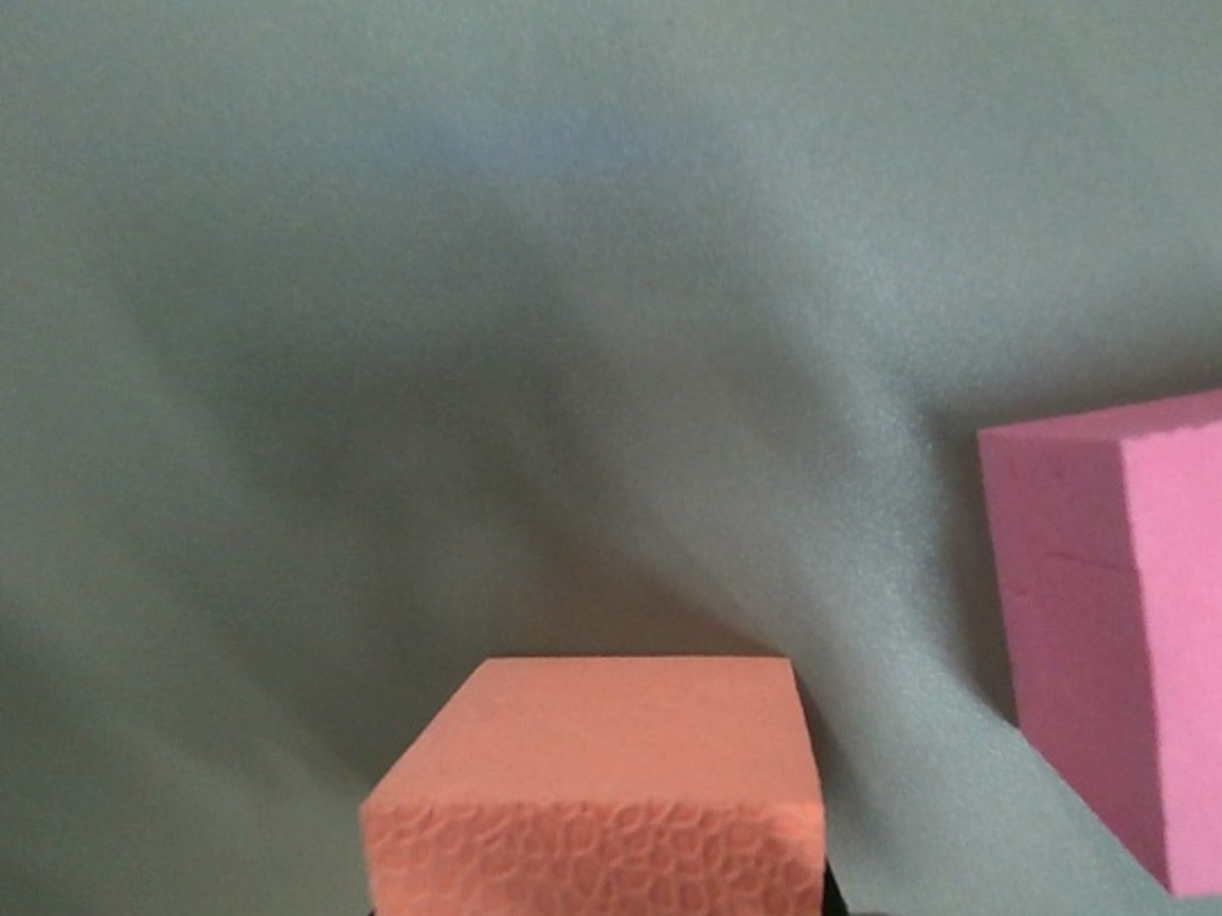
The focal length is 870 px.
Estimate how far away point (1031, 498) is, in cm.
13.4
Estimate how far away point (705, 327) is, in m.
0.156
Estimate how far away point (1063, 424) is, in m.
0.138
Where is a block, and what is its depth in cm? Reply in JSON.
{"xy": [595, 842], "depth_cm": 10.5}
